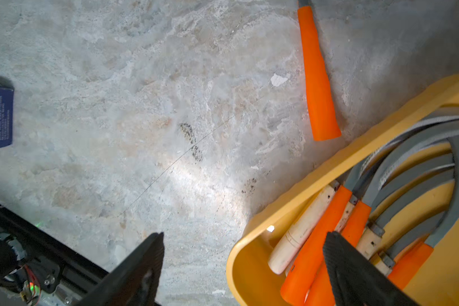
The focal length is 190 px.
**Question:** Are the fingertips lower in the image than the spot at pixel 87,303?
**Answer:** no

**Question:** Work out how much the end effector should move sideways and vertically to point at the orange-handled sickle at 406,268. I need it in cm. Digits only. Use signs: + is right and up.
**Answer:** (20.9, -16.3)

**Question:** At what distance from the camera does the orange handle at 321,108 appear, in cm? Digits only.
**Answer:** 22.7

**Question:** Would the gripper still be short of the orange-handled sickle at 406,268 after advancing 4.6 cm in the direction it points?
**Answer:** yes

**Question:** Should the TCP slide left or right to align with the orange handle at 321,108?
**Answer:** right

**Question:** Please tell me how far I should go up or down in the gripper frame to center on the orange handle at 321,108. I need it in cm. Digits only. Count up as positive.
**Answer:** 1.2

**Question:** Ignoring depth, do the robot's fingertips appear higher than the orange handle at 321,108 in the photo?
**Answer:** no

